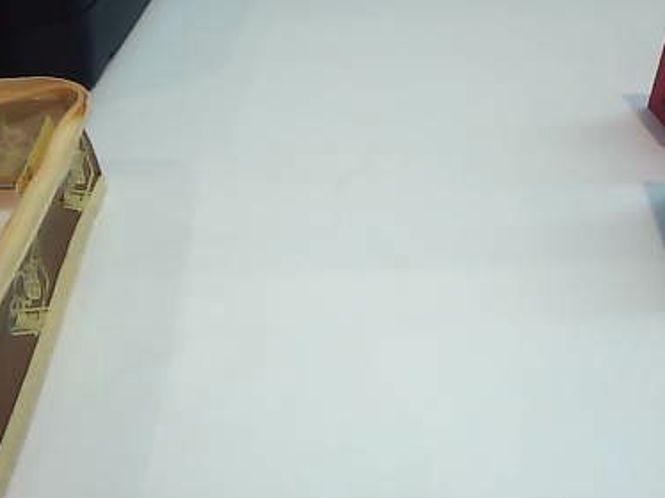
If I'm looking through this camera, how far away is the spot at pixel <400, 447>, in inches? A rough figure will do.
10 inches
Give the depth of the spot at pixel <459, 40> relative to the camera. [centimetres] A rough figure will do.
50 centimetres
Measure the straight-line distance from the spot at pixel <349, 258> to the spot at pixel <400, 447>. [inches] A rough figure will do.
4 inches
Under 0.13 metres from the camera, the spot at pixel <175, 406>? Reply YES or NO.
NO
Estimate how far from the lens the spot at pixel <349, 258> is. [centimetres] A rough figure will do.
33 centimetres
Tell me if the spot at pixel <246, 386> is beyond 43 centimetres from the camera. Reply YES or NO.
NO
